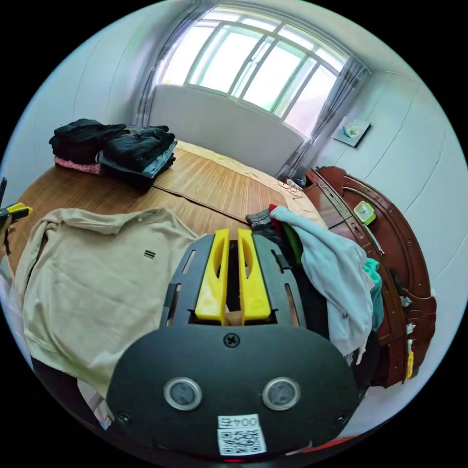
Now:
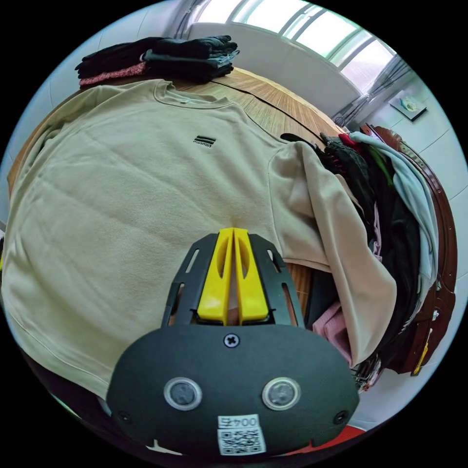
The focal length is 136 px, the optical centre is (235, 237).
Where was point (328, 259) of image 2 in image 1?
hidden
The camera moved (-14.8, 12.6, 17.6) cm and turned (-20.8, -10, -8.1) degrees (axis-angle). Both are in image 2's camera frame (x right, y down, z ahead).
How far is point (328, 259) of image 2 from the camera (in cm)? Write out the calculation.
In image 1: hidden, so can't triangulate
Estimated depth ≈ 17.4 cm
